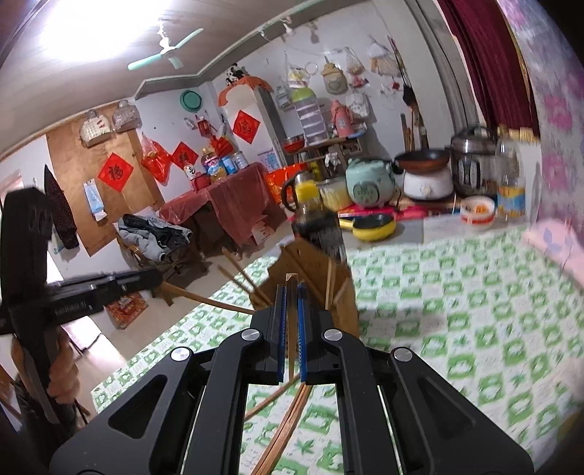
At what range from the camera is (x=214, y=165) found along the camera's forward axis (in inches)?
72.99

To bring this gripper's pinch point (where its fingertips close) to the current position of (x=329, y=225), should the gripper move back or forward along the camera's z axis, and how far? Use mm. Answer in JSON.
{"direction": "forward", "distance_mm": 193}

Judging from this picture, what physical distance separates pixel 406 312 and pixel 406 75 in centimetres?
228.1

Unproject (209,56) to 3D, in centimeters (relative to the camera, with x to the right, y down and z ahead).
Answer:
(-98.4, -210.6, 191.1)

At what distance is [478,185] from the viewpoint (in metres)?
0.62

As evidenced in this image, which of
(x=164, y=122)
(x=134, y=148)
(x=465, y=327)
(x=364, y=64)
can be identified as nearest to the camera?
(x=465, y=327)

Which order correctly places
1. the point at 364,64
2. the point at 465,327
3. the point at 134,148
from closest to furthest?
the point at 465,327, the point at 364,64, the point at 134,148

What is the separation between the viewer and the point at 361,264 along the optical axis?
1.877ft

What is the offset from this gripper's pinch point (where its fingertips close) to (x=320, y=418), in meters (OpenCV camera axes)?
(0.036, 0.213, 0.097)

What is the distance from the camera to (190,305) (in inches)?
65.25

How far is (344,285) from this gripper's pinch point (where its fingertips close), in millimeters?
173

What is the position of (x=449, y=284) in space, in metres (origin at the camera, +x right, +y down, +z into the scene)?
(0.323, 0.104, 0.373)

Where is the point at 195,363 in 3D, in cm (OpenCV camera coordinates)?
(-3.3, 4.4, 6.3)

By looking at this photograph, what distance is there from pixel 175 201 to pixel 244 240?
0.83m

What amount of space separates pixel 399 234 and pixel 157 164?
257.3 centimetres

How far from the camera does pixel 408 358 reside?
0.06m

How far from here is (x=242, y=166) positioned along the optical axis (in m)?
2.15

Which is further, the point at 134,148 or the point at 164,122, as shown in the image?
the point at 164,122

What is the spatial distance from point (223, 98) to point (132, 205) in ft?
5.52

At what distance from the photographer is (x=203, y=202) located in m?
1.73

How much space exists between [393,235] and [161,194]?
2.51 m

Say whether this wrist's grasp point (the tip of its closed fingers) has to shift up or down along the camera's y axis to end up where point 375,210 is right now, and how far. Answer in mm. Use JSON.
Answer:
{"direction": "up", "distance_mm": 141}

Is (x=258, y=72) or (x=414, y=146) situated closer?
(x=414, y=146)

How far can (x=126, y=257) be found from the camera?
6.097ft

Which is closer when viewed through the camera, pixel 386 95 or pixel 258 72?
pixel 386 95

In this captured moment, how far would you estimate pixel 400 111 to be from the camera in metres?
1.89

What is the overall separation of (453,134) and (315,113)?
1.39 meters
